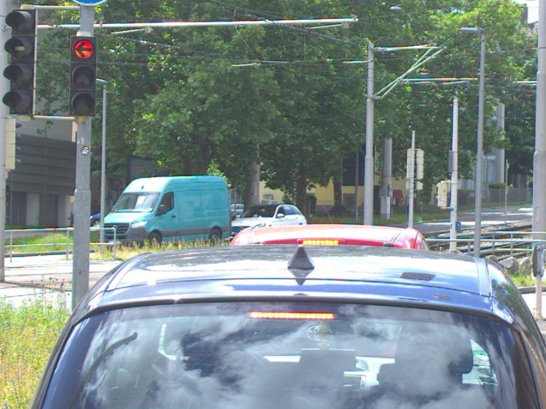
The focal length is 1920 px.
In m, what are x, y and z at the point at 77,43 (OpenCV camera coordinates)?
(-7.47, -6.12, 73.57)

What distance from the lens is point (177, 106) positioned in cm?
7110

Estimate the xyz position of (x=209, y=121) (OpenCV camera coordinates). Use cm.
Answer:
(-234, -304, 7069)

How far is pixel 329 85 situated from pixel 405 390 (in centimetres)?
7003

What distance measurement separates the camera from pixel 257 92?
7170cm

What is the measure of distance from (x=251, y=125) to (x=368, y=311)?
67.7 meters

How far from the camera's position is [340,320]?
4.45 meters

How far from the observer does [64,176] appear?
79485 mm

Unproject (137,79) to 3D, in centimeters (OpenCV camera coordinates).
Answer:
(-521, -478, 7392)

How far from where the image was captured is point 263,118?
2889 inches

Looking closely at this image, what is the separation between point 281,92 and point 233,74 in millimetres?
4251

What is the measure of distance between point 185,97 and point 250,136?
346cm

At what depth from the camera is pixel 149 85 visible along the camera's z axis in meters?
77.5

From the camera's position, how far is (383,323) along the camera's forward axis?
4.67m

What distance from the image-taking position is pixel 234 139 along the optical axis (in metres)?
74.3

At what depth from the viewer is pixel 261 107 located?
7304cm
